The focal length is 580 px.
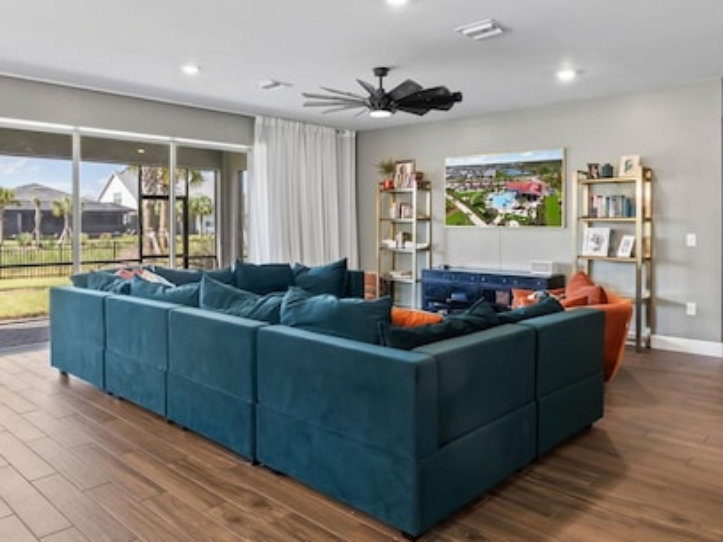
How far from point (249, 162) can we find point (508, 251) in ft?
11.4

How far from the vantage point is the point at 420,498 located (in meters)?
2.41

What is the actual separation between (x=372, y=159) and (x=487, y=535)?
6.67 meters

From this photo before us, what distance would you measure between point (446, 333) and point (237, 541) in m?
1.26

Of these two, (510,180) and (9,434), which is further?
(510,180)

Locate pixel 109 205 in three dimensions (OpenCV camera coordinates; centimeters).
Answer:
(-273, -71, 618)

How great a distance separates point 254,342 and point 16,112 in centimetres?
406

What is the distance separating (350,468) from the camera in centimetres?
263

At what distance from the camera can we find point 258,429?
3.07 meters

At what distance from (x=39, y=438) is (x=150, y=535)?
1.46 m

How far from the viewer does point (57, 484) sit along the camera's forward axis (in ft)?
9.45

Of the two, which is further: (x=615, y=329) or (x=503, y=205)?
(x=503, y=205)

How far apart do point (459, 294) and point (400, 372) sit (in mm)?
4954

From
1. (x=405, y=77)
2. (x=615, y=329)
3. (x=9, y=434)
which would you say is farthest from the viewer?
(x=405, y=77)

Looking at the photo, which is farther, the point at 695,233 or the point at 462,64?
the point at 695,233

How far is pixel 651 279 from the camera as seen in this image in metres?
6.22

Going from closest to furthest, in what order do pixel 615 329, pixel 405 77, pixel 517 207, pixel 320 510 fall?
pixel 320 510 < pixel 615 329 < pixel 405 77 < pixel 517 207

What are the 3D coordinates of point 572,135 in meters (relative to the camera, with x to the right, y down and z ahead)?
(2.37, -1.53, 6.60)

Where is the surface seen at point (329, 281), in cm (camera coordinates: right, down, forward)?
(-33, 10, 587)

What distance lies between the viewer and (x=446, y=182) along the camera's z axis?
25.3 feet

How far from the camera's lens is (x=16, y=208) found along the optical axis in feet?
18.4

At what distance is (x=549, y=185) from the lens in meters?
6.80

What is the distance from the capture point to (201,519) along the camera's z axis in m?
2.58
